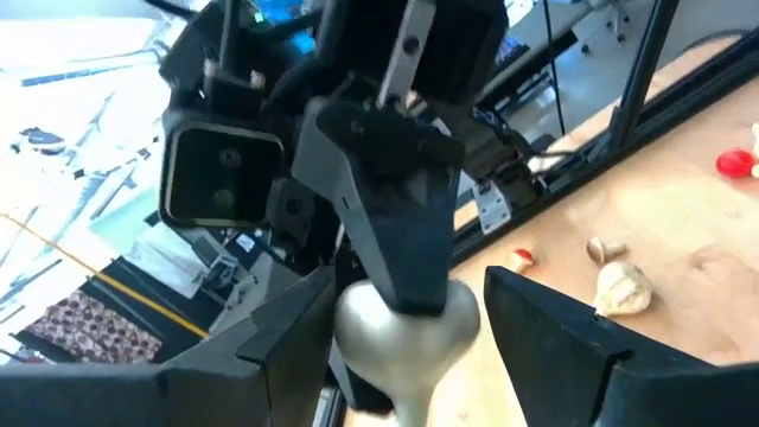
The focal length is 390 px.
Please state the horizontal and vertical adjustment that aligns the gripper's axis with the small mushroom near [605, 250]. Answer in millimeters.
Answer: 231 mm right / 120 mm down
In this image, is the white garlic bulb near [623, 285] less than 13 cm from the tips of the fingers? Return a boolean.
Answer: False
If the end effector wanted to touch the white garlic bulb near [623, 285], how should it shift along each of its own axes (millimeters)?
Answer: 204 mm right / 117 mm down / 203 mm forward
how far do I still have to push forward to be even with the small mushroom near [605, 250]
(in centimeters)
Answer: 28.1 cm
